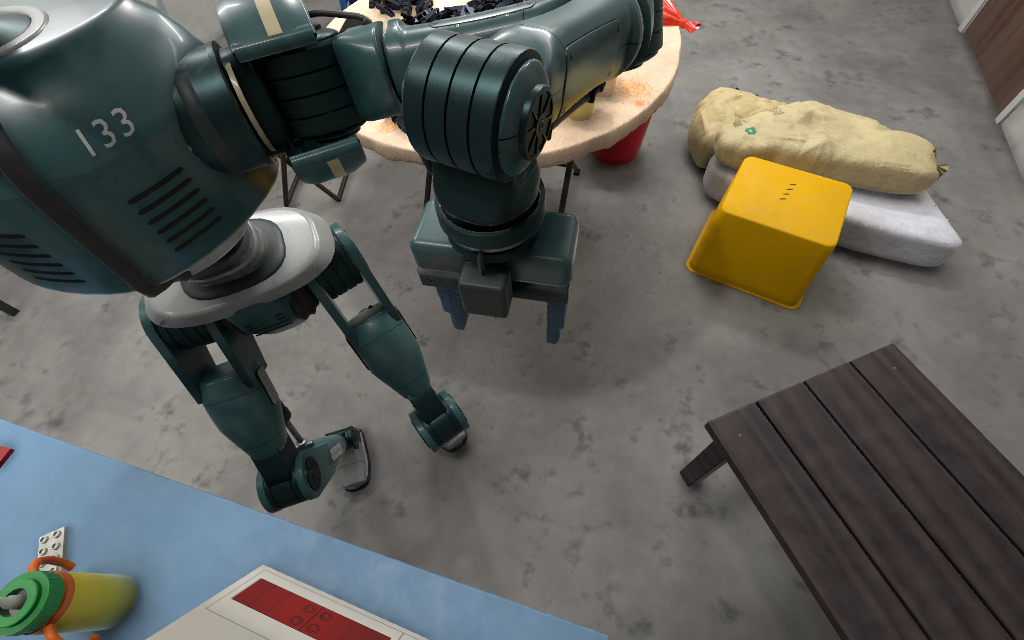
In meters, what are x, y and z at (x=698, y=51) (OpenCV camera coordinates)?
(1.062, -1.528, 2.550)

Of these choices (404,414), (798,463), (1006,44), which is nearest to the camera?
(798,463)

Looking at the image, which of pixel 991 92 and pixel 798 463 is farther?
pixel 991 92

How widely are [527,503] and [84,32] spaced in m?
1.30

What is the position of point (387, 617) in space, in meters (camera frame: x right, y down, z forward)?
(-0.153, 0.366, 0.552)

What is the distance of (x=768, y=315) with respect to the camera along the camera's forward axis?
161.7 cm

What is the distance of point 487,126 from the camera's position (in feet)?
0.66

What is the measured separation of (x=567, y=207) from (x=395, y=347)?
51.75 inches

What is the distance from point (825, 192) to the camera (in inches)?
59.54

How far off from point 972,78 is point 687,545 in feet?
9.26

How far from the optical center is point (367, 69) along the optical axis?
1.390 ft

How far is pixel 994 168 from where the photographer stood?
1940mm

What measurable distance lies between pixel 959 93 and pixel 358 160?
310.7 cm

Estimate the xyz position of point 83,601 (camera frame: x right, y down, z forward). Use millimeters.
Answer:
(-486, 319, 508)

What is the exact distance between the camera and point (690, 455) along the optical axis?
4.504 ft

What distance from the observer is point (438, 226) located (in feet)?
1.01

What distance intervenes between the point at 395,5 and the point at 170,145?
1381 millimetres

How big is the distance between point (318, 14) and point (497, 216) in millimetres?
348

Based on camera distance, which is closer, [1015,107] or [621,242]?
[621,242]

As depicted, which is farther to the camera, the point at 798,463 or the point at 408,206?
the point at 408,206

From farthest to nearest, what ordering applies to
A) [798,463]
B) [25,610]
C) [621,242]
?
[621,242] > [798,463] > [25,610]

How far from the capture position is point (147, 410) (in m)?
1.55

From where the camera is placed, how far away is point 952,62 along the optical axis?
7.750 ft
